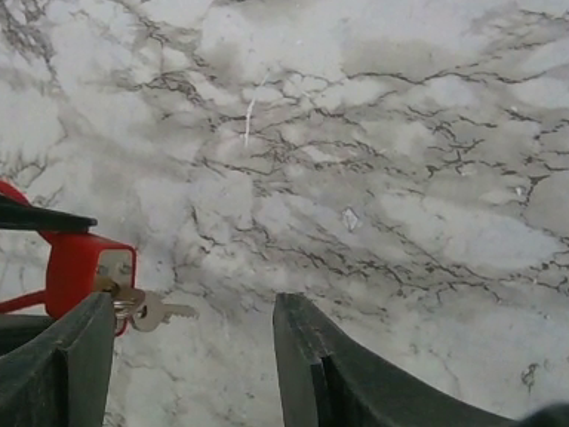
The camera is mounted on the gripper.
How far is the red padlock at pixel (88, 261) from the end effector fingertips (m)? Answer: 0.064
